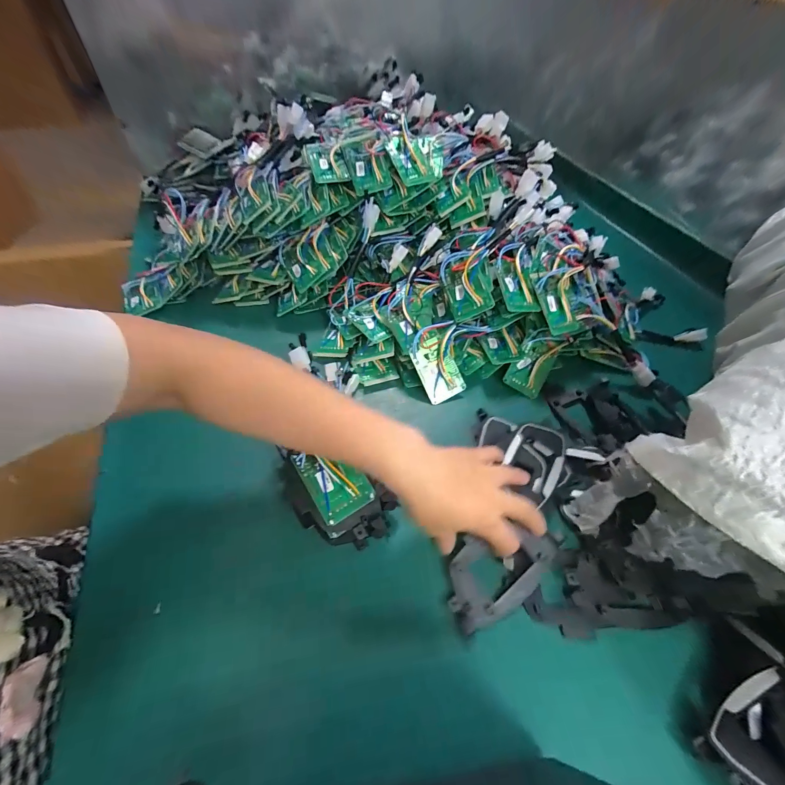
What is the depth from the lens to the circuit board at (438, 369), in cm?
43.4
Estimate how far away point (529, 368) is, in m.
0.451
